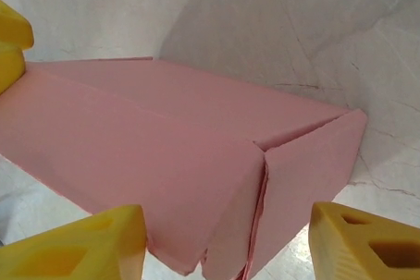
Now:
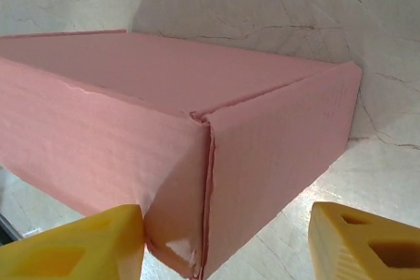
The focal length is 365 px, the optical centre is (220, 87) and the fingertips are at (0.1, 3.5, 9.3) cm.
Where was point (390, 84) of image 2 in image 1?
[383, 138]
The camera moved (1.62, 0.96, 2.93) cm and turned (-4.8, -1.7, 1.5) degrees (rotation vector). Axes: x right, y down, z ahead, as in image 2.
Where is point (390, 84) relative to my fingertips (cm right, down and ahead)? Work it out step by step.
In image 1: (383, 138)
Lens distortion: small
With the camera's turn undone = (383, 138) rotated by (4.8, 1.7, -1.5) degrees = (396, 103)
Shift in y = 103 - 84 = 19 px
Pixels from centre = 103 - 87 = 16 px
Depth = (focal length · move down - pixels from centre · move ahead) / shift = (365 · 0.96 - 16 · 2.93) / 19 = (350.4 - 46.88) / 19 = 303.52 / 19 = 16.0 cm
Right of the camera = (x - centre x) · depth / focal length = (390 - 220) · 16.0 / 365 = 7.5 cm
Down from the camera = (y - centre y) · depth / focal length = (84 - 87) · 16.0 / 365 = -0.1 cm
From the fingertips = (right, down, depth) - fingertips = (7.5, -0.1, 16.0) - (0.1, 3.5, 9.3) = (7.4, -3.6, 6.7) cm
Between the fingers? no
